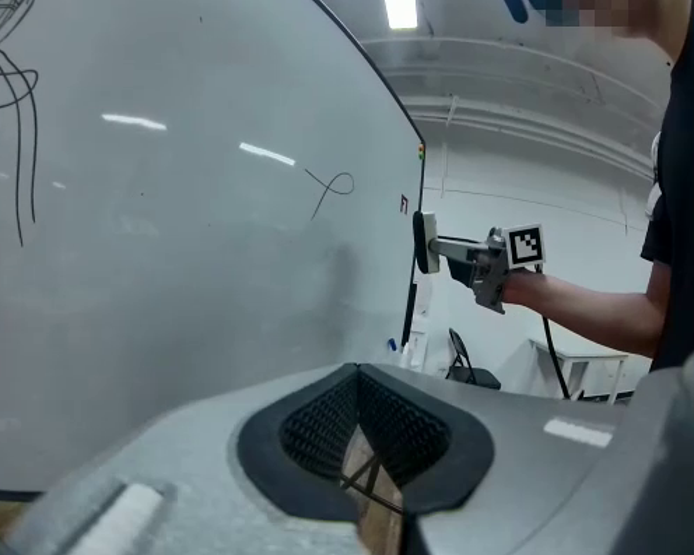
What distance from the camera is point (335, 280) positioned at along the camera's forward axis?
16.68 inches

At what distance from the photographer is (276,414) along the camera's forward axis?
68mm

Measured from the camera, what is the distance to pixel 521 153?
1.682 metres

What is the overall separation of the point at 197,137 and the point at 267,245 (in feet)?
0.558

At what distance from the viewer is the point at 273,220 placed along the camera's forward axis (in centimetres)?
29.8

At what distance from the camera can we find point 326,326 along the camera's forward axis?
41.7cm

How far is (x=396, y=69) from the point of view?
146.3 centimetres

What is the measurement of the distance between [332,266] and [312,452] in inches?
13.83

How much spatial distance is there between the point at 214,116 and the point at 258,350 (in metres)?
0.329

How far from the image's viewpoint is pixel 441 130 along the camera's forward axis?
1.969 metres

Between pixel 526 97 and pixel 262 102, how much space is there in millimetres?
2501

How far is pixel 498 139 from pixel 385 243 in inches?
96.86

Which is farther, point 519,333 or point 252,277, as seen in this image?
point 519,333

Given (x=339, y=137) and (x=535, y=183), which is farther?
(x=535, y=183)

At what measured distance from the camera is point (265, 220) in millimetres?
286

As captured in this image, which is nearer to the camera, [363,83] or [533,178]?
[363,83]

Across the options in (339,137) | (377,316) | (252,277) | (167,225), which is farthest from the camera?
(377,316)

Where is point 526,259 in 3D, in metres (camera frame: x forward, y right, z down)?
(0.263, 0.277, -0.024)

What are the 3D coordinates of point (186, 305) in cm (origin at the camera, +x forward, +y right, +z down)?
(21.4, -18.6, 3.5)

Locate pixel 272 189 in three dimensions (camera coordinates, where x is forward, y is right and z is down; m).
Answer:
(0.288, -0.112, -0.129)

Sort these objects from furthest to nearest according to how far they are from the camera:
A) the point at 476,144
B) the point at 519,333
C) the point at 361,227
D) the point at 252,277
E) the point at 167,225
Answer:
1. the point at 476,144
2. the point at 519,333
3. the point at 361,227
4. the point at 252,277
5. the point at 167,225

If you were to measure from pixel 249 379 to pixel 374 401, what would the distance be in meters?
0.266

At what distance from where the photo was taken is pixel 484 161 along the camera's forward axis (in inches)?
72.27
